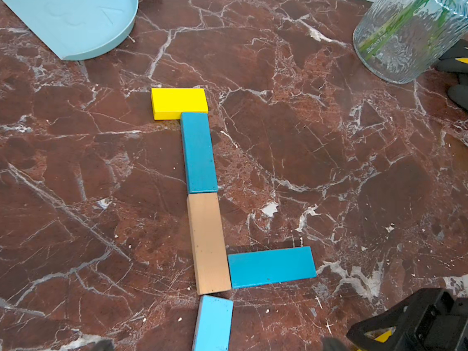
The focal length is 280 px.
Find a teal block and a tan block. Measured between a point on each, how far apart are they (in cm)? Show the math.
Teal block: pixel (195, 129), depth ≈ 30.3 cm
Tan block: pixel (212, 272), depth ≈ 25.5 cm
Offset across the image ≈ 13.5 cm
Depth offset = 30.3 − 25.5 = 4.8 cm
Straight-line distance = √(offset across the image² + depth offset²) = √(13.5² + 4.8²) = 14.3 cm
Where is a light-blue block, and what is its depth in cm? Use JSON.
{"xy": [212, 332], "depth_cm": 23.8}
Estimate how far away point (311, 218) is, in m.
0.32
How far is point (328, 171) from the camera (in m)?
0.35
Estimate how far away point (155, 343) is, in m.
0.24
